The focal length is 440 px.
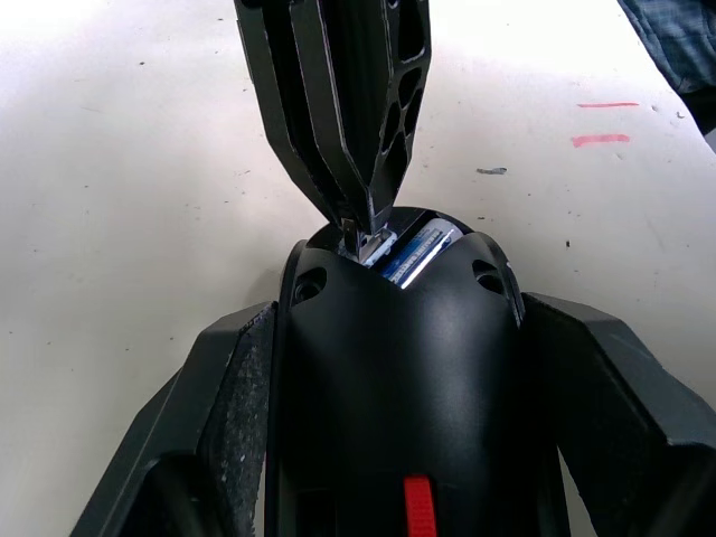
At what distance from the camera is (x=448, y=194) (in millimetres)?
142

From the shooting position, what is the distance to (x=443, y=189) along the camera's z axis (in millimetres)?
143

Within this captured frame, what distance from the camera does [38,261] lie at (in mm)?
133

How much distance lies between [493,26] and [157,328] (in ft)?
0.617

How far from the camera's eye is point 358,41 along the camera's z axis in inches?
2.76

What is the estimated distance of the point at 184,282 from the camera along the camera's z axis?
0.415 ft

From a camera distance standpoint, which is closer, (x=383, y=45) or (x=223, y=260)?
(x=383, y=45)

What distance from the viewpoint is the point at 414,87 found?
0.268 ft

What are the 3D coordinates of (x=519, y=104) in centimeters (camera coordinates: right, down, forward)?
(6.1, -6.3, 16.6)

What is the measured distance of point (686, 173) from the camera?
143 mm

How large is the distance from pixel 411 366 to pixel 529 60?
0.517ft

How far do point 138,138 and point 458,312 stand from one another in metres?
0.140

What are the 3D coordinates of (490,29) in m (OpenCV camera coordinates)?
(0.059, -0.108, 0.196)

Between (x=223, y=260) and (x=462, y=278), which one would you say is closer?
(x=462, y=278)

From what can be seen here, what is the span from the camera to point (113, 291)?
12.6cm

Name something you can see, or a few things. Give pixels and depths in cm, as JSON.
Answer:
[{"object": "blue battery", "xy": [416, 252], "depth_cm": 9.8}]

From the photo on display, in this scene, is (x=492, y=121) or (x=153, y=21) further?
(x=153, y=21)

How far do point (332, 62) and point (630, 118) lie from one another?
0.453 feet
